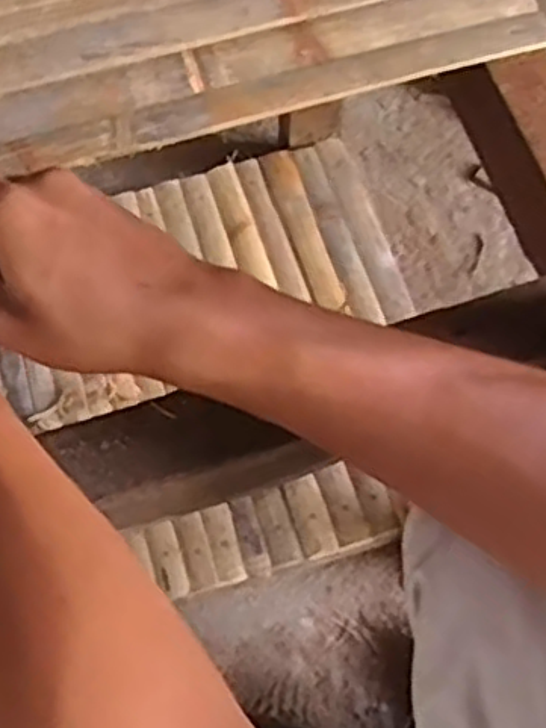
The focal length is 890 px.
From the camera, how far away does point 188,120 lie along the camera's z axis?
0.46 m

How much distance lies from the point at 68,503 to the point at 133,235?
0.11m

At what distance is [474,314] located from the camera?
0.43 metres

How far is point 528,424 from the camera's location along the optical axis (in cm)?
34.2

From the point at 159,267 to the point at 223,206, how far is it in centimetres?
51.8

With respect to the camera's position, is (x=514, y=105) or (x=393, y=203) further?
(x=393, y=203)

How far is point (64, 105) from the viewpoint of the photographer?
0.47 m

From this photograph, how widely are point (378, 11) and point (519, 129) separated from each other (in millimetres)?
106

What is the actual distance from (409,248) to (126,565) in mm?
668

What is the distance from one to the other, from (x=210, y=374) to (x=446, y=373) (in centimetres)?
9.1

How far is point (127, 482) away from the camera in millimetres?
397

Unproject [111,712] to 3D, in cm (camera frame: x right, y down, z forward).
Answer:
(-4.4, 9.2, 24.9)

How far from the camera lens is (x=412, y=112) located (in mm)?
971

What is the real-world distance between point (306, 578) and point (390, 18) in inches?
18.96

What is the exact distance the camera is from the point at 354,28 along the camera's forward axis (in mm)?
491

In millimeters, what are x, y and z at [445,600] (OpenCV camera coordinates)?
(75, 101, 408)

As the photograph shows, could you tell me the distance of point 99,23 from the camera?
496 millimetres

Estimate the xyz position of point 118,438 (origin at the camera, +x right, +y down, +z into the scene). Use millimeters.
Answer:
(-70, 32, 404)

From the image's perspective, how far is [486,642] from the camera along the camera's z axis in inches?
15.72
